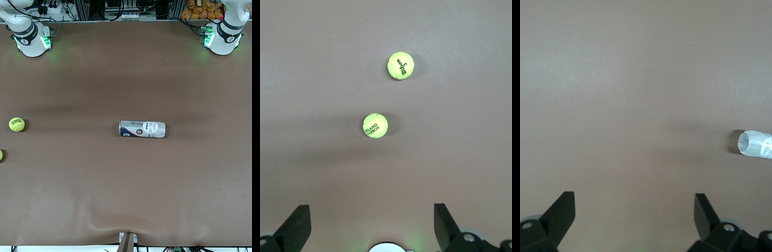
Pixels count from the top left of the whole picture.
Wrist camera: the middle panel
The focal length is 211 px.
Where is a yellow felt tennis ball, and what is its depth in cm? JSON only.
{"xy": [375, 125], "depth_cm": 56.2}
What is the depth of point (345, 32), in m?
0.56
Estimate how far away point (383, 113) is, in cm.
60.9
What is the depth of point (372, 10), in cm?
54.6
